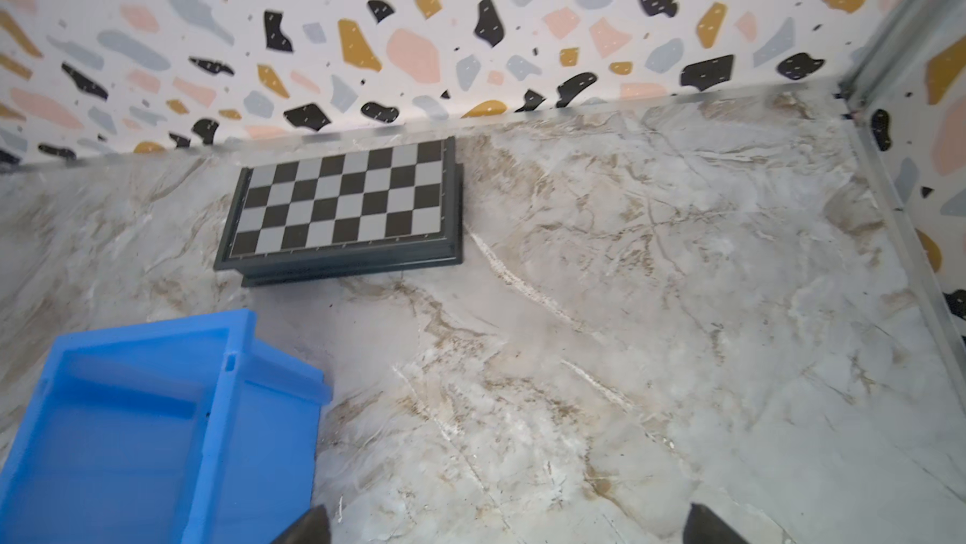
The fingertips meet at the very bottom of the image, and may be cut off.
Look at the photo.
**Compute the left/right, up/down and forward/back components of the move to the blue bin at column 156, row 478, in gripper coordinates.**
Left: 29.5 cm, down: 16.3 cm, forward: 15.7 cm.

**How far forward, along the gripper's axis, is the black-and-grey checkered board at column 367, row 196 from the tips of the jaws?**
32.3 cm.

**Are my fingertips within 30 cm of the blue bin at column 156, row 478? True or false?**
False.

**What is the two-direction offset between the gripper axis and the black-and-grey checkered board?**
Left: 14.0 cm, up: 2.5 cm.

